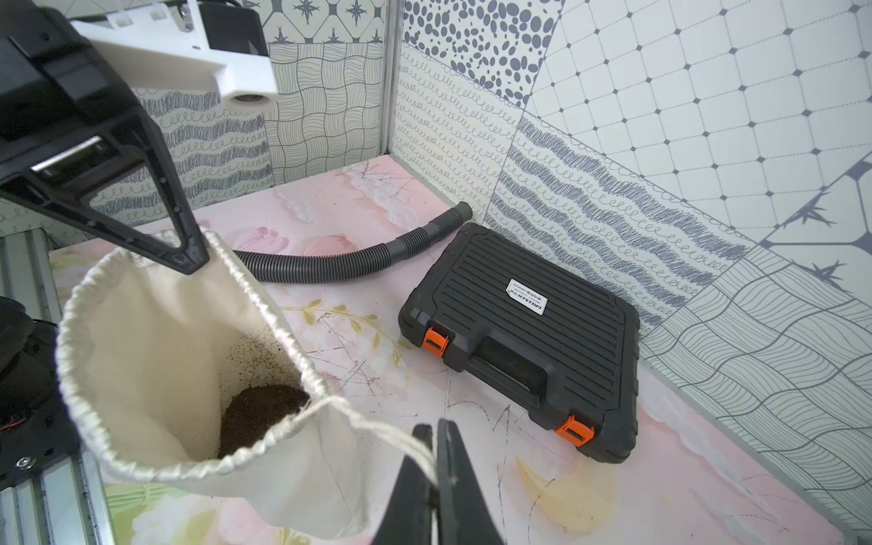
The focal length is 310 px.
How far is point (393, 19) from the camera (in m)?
0.723
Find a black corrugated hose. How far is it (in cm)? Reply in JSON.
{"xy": [289, 269], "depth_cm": 52.2}
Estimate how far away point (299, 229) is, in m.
0.638
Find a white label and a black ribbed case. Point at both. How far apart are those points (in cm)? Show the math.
White label: at (519, 292), depth: about 53.6 cm
Black ribbed case: at (558, 360), depth: about 46.0 cm
Gap across the image: about 9.8 cm
Depth gap = 53.6 - 46.0 = 7.6 cm
Distance = sqrt(gap across the image^2 + depth gap^2) = sqrt(9.8^2 + 7.6^2) = 12.4 cm
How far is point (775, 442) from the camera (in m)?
0.506
